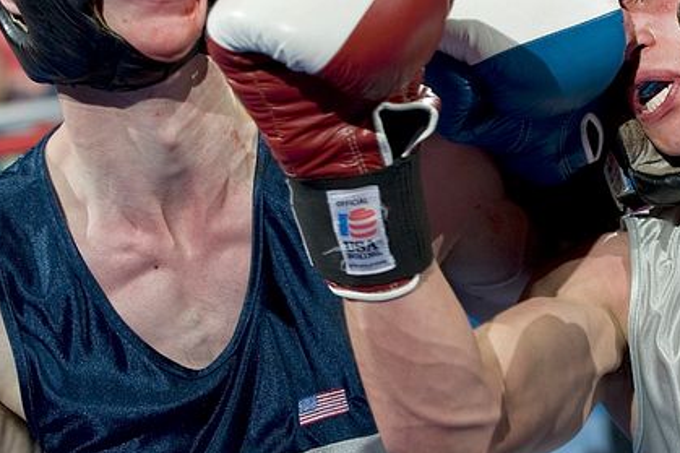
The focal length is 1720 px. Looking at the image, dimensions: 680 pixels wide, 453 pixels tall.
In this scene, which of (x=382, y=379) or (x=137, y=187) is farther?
(x=137, y=187)

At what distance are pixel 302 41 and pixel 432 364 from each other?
1.11 feet

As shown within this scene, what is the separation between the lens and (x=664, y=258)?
1880 millimetres

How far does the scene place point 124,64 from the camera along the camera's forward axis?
1791 millimetres

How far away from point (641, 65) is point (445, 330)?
41 cm

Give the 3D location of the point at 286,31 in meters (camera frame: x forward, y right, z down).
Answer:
(1.42, -0.04, -0.16)

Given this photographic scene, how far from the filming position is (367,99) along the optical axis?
1.49 meters

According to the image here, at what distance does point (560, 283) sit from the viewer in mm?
1887

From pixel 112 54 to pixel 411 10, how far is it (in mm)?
426

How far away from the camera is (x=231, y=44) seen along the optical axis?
145 centimetres

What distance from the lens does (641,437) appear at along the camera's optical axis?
6.08ft

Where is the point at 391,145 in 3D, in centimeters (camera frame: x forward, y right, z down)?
(153, 5, -7)

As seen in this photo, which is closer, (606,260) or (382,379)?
(382,379)

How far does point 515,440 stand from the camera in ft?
5.60

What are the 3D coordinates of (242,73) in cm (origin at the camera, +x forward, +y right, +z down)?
(148, -8, -13)

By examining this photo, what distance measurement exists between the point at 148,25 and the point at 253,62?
0.35m

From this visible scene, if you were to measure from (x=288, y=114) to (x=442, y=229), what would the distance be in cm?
43

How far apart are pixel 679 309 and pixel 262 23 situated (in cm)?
65

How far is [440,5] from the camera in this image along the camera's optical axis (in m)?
1.51

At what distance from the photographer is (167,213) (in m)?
1.91
